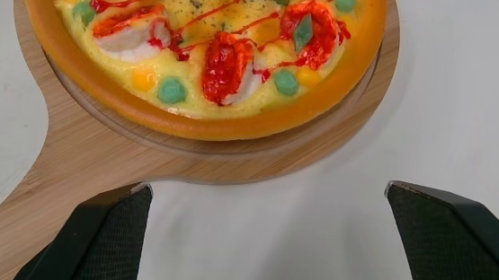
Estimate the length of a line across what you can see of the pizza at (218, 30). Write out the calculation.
Physical size ≈ 12.9 cm
Opposite edges: (69, 30), (366, 30)
Size in the image = 366 − 69 = 297 px
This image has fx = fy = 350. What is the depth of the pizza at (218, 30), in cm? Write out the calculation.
Distance = focal length × physical size ÷ size in the image = 350 × 12.9 ÷ 297 = 15.2 cm
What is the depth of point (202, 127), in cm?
13.6
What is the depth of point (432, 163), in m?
0.178
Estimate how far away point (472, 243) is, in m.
0.066
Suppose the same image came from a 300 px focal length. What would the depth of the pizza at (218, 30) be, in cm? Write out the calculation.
Distance = focal length × physical size ÷ size in the image = 300 × 12.9 ÷ 297 = 13.0 cm
